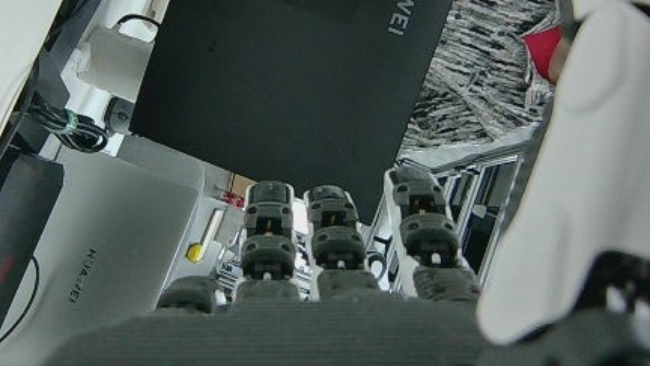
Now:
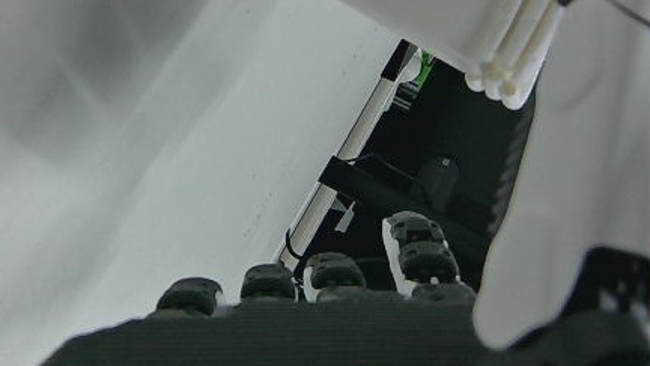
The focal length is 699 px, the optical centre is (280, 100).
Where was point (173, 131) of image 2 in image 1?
out of view
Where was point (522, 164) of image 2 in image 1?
on the gripper
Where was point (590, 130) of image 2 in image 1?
moved
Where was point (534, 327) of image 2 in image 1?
on the gripper
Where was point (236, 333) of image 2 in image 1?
on the gripper
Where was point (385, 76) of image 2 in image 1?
out of view
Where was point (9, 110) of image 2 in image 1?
out of view
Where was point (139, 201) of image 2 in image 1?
out of view
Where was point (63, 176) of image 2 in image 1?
out of view
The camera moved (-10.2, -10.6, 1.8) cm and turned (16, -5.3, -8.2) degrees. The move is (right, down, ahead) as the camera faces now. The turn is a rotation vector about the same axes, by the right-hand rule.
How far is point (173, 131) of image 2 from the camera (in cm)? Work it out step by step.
In image 1: out of view, so can't triangulate
Depth by eye ≈ 30.0 cm
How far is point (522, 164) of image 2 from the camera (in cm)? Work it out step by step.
In image 1: it moves with the camera, so can't triangulate
Depth by eye ≈ 8.5 cm
